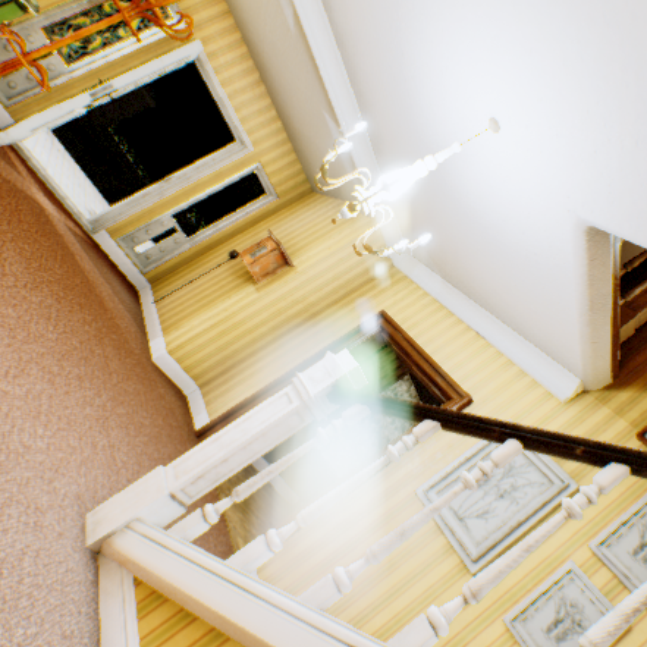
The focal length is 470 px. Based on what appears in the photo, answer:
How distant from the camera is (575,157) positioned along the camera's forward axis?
7.86 feet

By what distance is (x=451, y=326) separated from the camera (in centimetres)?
493

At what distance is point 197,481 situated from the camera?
2.65 metres

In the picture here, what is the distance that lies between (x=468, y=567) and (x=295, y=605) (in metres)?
1.85

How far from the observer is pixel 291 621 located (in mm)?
1919

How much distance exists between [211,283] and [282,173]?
188cm

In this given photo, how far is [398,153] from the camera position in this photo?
14.6 feet

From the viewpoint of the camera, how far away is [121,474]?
329cm

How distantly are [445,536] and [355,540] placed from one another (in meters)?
0.71

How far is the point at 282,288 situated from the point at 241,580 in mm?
3799

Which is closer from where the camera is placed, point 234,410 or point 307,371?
point 307,371

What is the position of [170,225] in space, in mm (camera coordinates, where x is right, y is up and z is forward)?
(-2020, 1355, 6555)

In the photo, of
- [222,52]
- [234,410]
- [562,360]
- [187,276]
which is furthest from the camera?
[187,276]

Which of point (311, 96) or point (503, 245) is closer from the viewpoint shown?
point (503, 245)

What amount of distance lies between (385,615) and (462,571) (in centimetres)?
61

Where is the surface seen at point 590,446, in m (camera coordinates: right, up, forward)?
(1.12, -0.51, 1.88)

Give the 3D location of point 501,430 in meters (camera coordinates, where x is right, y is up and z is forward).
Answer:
(0.82, -0.48, 2.10)

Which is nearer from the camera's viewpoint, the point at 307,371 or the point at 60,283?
the point at 307,371

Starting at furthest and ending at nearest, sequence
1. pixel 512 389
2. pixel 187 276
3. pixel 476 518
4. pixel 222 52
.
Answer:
pixel 187 276, pixel 222 52, pixel 512 389, pixel 476 518

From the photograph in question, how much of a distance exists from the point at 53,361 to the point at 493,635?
3.35 meters

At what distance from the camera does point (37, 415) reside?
282cm

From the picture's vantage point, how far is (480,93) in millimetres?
2812

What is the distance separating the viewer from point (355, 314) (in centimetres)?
568
